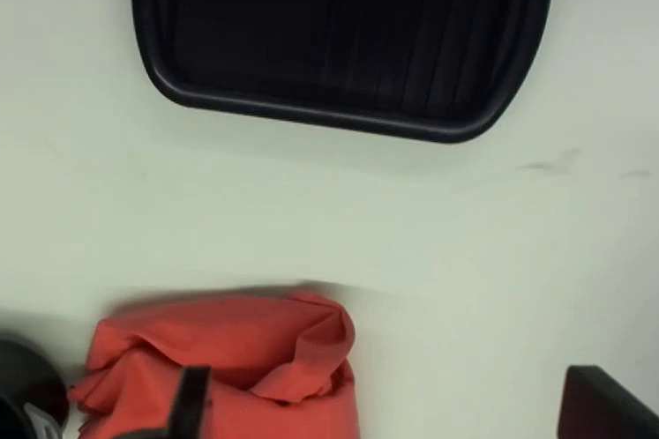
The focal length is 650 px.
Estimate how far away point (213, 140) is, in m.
0.463
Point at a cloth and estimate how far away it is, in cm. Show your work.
Location: (280, 438)
Edges: (87, 421), (355, 399)
Size in the image = √((355 - 87)² + (421 - 399)²) = 269 px
Physical size ≈ 21.2 cm
Distance = focal length × physical size / size in the image = 650 × 21.2 / 269 = 51.2 cm
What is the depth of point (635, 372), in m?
0.504
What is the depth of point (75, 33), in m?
0.444
